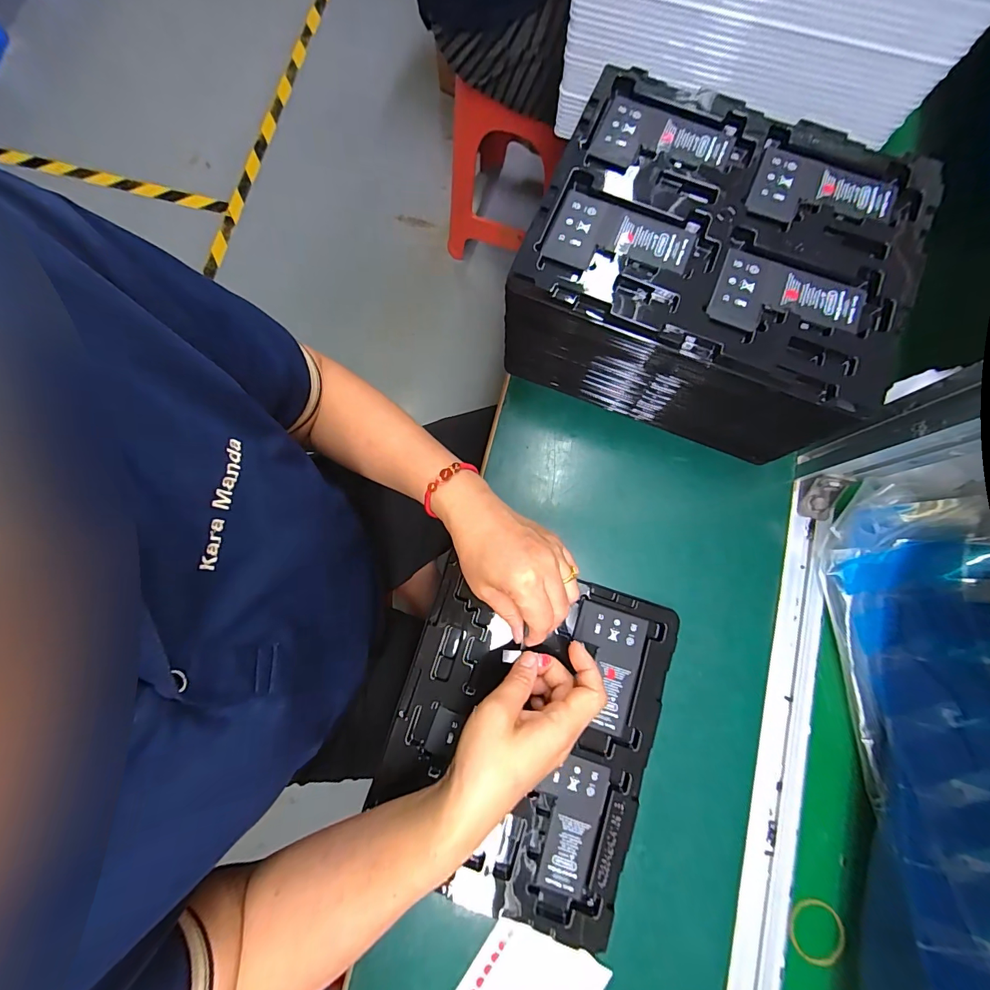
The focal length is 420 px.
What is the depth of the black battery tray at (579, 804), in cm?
36.6
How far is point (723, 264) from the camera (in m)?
0.31
